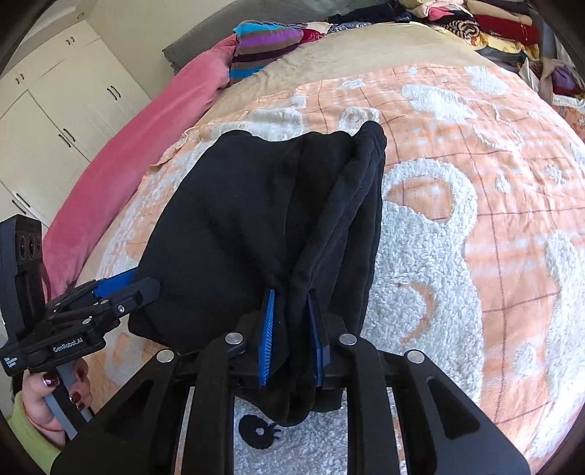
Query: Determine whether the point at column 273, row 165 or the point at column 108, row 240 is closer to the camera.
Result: point at column 273, row 165
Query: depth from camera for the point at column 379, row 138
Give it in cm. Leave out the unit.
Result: 15.5
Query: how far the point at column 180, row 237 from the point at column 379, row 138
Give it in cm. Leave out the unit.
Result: 17.8
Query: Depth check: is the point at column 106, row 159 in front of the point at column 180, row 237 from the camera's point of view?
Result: No
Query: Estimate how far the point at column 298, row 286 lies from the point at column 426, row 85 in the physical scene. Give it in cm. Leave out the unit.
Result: 37.5
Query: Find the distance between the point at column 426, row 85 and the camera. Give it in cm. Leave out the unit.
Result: 24.8
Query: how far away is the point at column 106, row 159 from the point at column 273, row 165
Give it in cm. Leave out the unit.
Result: 70.2
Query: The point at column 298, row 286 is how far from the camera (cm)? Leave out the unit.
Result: 11.3
